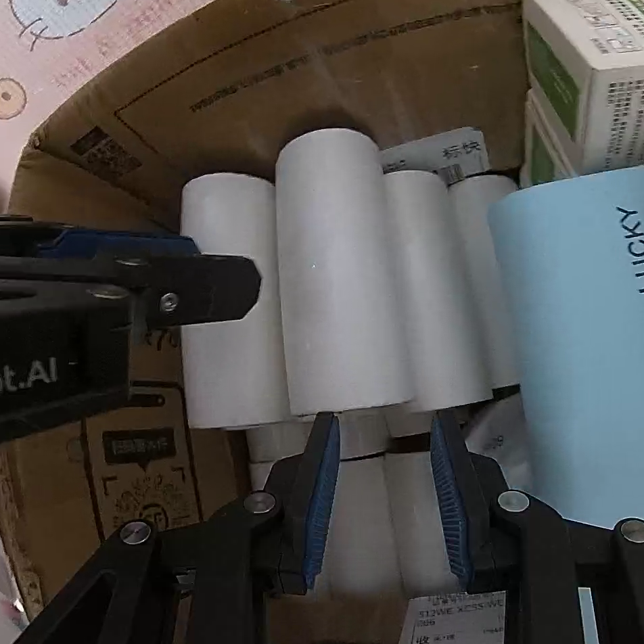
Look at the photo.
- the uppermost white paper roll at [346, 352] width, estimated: 0.042 m.
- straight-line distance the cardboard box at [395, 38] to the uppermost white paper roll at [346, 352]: 0.112 m.
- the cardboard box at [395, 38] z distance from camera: 0.125 m.
